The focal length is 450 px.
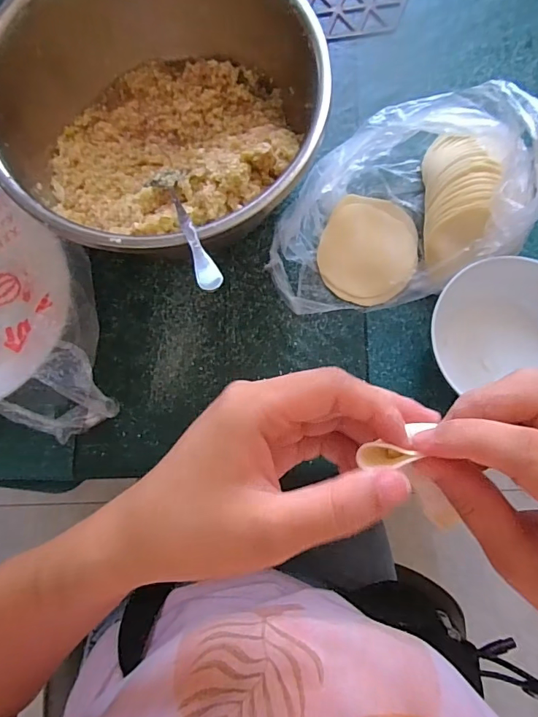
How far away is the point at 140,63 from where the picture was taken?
43.0 centimetres

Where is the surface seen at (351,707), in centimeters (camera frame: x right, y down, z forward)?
(4.2, 17.8, 22.7)

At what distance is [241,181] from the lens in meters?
0.34

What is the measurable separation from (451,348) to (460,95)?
0.18m

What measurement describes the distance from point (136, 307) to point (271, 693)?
311mm

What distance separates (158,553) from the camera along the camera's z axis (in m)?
0.16

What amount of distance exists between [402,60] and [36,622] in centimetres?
54.3

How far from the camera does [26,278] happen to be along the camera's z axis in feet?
1.31

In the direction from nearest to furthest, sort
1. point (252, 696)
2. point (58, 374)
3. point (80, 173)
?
point (252, 696) → point (58, 374) → point (80, 173)

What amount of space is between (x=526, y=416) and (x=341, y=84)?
414 millimetres

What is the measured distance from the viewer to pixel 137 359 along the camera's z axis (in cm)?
40.6

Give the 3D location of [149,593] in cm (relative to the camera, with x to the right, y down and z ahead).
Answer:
(-11.6, 22.8, 44.3)

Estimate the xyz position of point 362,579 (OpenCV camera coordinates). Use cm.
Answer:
(11.2, 26.5, 53.4)

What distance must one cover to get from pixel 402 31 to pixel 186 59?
0.22 m

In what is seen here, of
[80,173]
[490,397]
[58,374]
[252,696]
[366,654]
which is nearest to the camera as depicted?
[490,397]

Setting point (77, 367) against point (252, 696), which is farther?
point (77, 367)

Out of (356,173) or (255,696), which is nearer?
(255,696)

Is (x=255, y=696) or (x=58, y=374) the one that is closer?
(x=255, y=696)

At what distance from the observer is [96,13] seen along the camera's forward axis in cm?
38.4

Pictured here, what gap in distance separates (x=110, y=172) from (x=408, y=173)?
10.62 inches

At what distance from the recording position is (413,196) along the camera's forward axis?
421mm

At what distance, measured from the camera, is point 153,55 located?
1.405ft

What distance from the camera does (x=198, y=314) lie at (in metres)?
0.41
